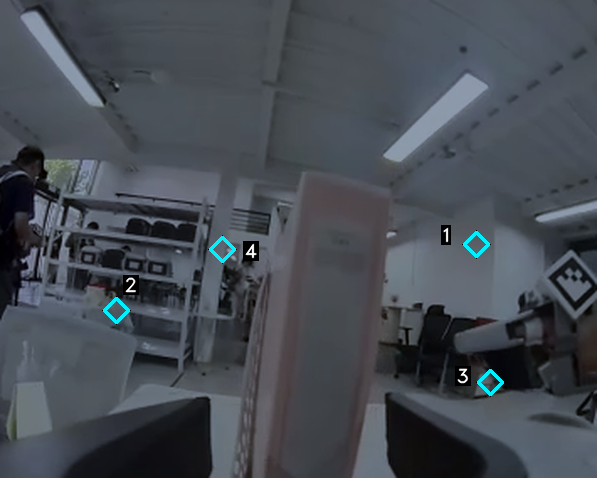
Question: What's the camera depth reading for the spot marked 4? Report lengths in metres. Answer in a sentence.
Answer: The spot marked 4 has a depth from the camera of 3.36 m.

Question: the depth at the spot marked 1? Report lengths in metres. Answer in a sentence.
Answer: The camera sees the spot marked 1 at a depth of 3.37 m.

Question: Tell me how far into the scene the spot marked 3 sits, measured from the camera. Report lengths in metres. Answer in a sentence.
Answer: Along the camera's viewing axis, the spot marked 3 is 2.50 m out.

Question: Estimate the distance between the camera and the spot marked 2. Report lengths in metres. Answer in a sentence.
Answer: The spot marked 2 lies at roughly 2.15 m from the camera.

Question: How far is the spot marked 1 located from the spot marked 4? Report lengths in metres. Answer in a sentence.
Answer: A straight line from the spot marked 1 to the spot marked 4 would be 3.71 m long.

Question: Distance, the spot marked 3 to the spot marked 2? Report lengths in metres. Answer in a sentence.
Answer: The 3D distance between the spot marked 3 and the spot marked 2 comes to 4.52 m.

